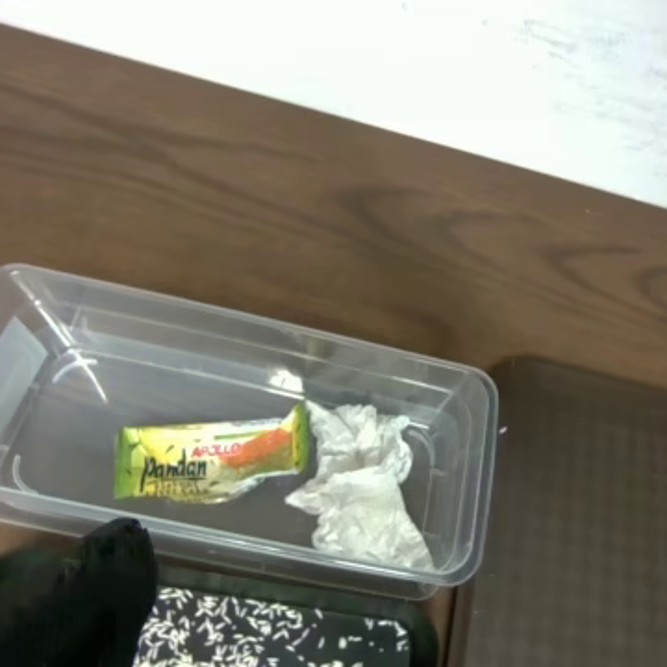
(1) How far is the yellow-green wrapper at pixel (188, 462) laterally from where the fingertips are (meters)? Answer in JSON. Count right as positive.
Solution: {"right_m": -0.157}
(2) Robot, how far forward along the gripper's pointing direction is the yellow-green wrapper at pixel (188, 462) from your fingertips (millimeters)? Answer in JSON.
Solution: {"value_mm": 260}
